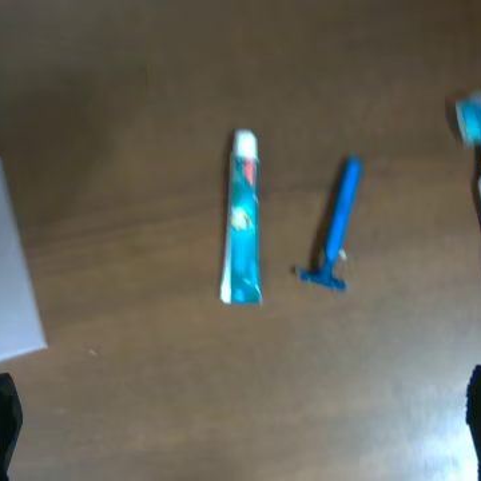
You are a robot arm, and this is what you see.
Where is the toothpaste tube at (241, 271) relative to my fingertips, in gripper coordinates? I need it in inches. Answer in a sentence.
Move the gripper 0.4 in to the right, 4.3 in down and 10.0 in forward.

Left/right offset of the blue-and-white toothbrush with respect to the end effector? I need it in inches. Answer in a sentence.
The TCP must translate sideways to align with the blue-and-white toothbrush, by 8.4 in to the right.

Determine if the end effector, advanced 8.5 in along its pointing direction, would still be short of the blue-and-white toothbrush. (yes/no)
yes

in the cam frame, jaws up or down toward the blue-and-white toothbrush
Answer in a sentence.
In the camera picture, the jaws need to travel toward the blue-and-white toothbrush by going up.

